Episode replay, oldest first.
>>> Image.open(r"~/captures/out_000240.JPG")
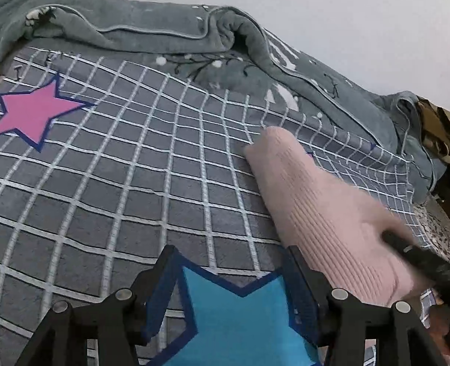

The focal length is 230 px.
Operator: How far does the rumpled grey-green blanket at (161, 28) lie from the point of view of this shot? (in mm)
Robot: 367 millimeters
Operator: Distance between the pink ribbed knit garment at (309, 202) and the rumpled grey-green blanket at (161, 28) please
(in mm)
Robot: 419 millimeters
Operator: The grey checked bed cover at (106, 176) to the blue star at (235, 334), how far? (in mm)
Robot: 185 millimeters
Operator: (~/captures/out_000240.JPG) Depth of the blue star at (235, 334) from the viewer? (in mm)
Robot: 141 millimeters
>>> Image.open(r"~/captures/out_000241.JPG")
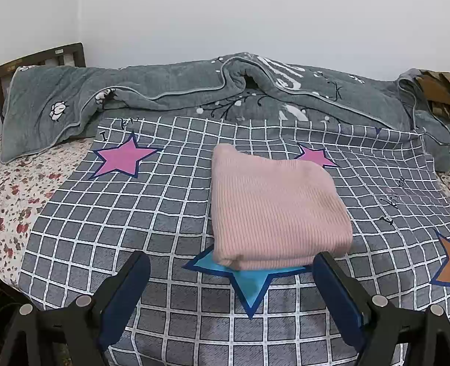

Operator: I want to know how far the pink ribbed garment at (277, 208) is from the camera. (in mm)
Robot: 290 millimeters
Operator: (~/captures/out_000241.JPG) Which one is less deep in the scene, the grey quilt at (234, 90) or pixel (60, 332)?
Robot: Pixel (60, 332)
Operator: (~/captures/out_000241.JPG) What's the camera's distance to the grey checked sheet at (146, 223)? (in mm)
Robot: 340 millimeters
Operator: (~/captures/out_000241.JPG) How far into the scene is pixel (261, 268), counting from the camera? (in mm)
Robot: 276 millimeters
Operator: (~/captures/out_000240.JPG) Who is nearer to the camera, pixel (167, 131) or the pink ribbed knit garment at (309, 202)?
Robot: The pink ribbed knit garment at (309, 202)
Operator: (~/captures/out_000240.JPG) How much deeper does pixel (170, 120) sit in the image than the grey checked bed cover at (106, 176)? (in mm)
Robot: 135 millimeters
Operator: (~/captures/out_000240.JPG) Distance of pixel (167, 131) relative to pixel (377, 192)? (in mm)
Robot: 485 millimeters
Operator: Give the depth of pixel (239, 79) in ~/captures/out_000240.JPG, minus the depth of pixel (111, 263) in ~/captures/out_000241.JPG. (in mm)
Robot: 134 millimeters
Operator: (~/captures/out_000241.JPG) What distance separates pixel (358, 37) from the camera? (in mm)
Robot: 732 millimeters
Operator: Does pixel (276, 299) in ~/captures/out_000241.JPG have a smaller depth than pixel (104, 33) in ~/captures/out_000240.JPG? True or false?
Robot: True
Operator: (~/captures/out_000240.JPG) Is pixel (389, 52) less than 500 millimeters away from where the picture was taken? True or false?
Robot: False
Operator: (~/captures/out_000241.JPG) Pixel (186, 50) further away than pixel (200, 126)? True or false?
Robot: True
